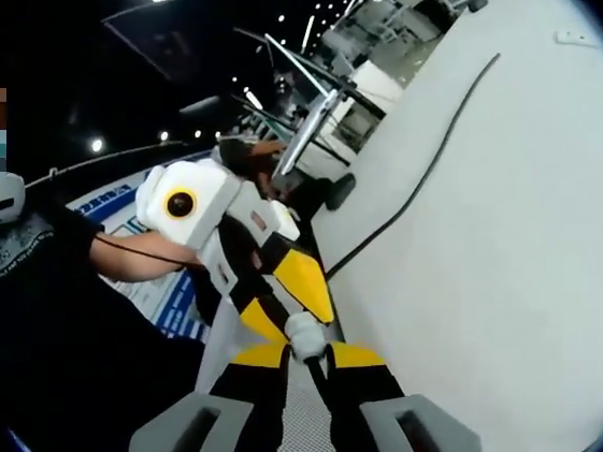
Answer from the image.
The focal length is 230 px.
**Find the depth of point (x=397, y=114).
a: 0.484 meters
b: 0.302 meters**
a: 0.484 meters

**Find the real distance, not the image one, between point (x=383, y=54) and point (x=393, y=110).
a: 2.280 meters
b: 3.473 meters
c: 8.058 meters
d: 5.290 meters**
d: 5.290 meters

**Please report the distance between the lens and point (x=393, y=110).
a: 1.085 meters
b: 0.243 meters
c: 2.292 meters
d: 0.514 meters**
d: 0.514 meters

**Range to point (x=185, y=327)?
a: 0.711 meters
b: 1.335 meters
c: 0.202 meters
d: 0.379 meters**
b: 1.335 meters

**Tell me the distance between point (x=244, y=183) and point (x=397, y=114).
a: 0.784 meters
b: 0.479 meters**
b: 0.479 meters

